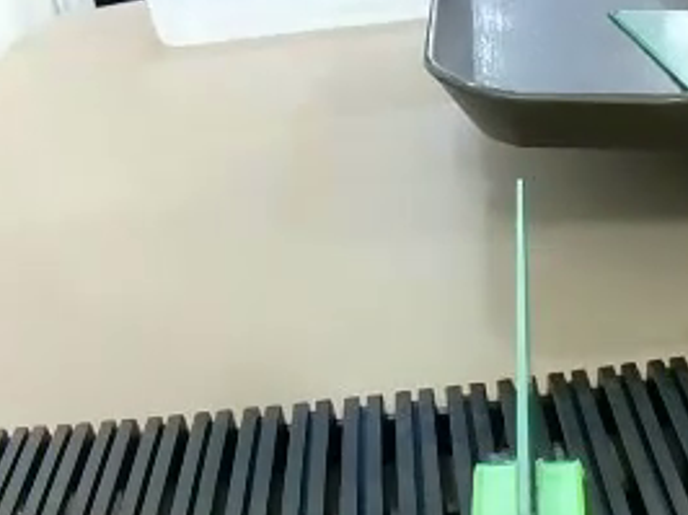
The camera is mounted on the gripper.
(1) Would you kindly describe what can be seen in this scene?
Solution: The photo looks down on a plain beige surface, with a row of dark parallel slats running along the bottom. A bright green holder with a thin pale green upright piece is in front of the slats at the lower right. A grey tray is partly in view at the upper right, and part of a white object shows along the top edge.
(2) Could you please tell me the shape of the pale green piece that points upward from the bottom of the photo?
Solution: Long, thin and straight
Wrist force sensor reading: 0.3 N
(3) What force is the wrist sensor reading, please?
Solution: 0.3 N
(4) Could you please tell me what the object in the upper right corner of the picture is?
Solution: It is a grey tray with sloping sides, only partly in view, with a flat pale green piece on it.
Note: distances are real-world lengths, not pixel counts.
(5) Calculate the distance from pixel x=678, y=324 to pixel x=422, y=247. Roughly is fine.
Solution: 12 centimetres
